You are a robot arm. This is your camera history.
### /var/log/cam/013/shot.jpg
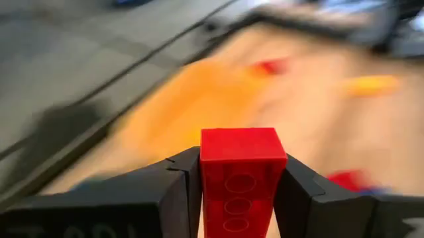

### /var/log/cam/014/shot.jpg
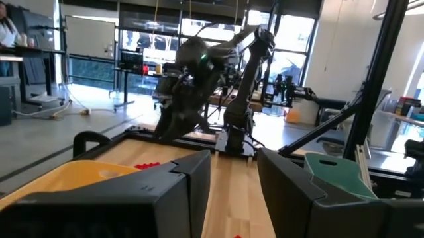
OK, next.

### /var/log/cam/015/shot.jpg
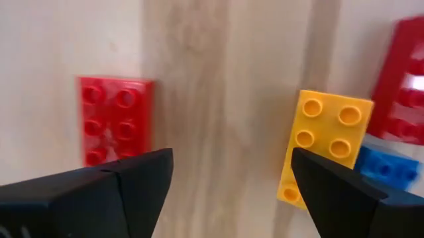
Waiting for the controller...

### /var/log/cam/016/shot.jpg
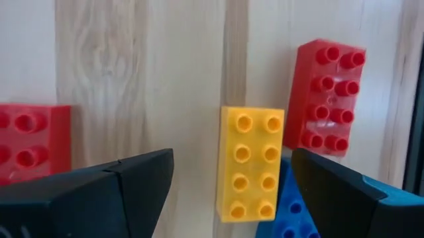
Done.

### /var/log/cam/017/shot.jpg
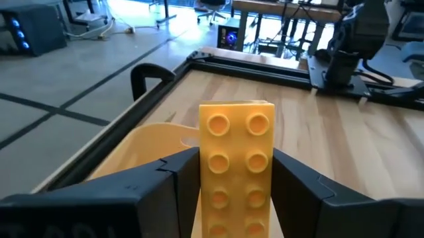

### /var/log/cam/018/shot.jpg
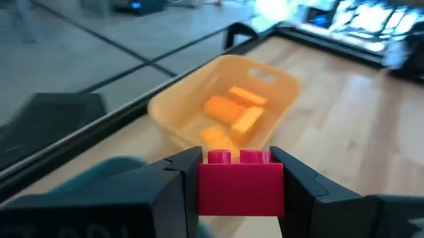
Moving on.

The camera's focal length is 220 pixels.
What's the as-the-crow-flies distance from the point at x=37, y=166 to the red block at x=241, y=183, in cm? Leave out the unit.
29
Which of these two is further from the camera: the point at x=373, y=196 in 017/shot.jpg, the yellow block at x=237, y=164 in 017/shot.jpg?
point at x=373, y=196 in 017/shot.jpg
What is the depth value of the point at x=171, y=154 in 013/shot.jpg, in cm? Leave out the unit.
35
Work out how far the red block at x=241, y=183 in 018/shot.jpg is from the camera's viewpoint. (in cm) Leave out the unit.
8
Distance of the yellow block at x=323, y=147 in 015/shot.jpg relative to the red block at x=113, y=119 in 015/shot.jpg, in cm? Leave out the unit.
10
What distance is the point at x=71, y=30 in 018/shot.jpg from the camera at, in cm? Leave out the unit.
252
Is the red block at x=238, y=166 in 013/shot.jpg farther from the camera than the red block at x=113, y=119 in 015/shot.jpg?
Nope.
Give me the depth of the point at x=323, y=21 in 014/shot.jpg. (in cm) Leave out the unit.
423
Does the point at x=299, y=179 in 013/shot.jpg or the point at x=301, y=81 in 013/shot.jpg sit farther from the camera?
point at x=301, y=81 in 013/shot.jpg
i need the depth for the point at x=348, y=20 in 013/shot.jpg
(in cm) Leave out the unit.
58
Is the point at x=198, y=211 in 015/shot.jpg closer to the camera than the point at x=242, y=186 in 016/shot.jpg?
Nope.
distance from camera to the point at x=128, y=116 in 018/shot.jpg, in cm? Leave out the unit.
34
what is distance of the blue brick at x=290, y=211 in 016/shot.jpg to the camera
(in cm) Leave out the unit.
12
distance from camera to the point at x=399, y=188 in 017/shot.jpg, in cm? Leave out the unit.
30
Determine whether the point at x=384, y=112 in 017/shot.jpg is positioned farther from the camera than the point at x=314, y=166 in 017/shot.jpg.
Yep.
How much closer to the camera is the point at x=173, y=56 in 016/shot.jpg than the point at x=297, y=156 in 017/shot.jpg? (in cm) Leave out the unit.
21
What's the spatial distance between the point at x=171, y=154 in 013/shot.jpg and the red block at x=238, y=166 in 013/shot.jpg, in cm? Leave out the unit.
29
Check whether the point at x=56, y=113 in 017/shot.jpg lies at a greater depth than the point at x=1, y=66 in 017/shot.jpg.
Nope.
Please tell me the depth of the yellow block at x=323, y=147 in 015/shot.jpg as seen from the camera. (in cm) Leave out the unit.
11
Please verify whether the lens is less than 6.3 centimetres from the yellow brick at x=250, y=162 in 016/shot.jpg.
Nope.
